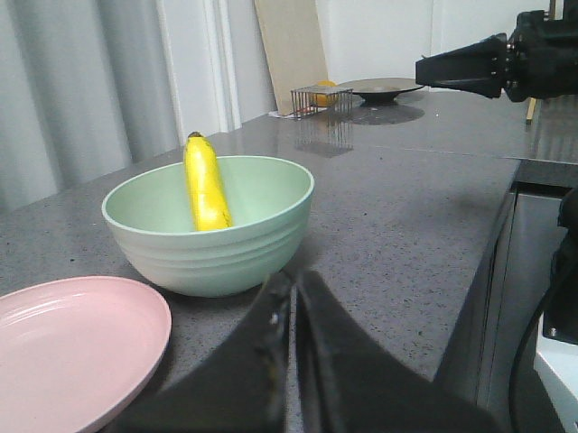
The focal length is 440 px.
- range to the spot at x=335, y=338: 80 millimeters
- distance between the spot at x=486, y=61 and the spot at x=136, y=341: 370 millimeters
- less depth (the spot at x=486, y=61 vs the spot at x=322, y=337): The spot at x=322, y=337
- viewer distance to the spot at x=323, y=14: 1246 millimeters
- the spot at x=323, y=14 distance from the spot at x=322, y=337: 1287 millimeters
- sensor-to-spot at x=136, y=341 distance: 359 millimeters
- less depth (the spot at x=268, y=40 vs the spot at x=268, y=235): The spot at x=268, y=235
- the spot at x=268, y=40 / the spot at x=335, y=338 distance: 1041 millimeters
